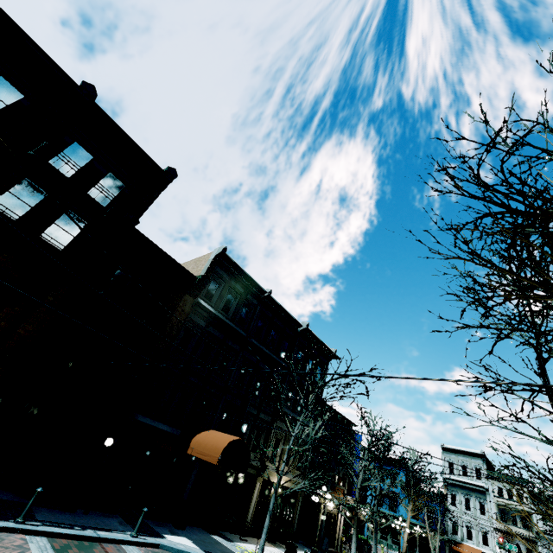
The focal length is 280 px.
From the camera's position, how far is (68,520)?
9.77 metres

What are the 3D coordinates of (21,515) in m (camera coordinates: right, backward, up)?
(-7.73, -8.37, -7.23)

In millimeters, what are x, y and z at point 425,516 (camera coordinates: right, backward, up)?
(19271, -35750, -31002)

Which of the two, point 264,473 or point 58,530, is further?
point 264,473

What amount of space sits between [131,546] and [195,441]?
163 inches

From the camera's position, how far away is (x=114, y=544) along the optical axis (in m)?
9.59

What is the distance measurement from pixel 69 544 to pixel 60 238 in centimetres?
1105

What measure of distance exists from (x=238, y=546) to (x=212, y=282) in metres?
14.2

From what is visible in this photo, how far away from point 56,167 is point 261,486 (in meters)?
21.4

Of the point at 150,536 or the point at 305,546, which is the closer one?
the point at 150,536

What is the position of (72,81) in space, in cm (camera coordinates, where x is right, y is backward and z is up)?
(-958, -1296, 913)

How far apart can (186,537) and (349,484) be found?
18.3 m

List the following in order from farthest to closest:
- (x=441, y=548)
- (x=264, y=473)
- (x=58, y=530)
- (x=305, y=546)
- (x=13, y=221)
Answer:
(x=441, y=548) > (x=305, y=546) > (x=264, y=473) > (x=13, y=221) > (x=58, y=530)

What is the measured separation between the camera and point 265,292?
2111 cm

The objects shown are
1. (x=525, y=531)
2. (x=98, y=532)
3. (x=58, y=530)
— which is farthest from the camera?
(x=525, y=531)

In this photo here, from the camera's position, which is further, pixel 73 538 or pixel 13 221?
pixel 13 221

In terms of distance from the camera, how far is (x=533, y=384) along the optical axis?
3072mm

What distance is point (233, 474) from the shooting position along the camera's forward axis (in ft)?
55.9

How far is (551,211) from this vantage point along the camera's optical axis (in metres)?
3.34

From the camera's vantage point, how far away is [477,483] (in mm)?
37125

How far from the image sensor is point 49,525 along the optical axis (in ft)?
29.1

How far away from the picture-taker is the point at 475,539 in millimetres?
34469

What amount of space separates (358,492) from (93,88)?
28833 mm
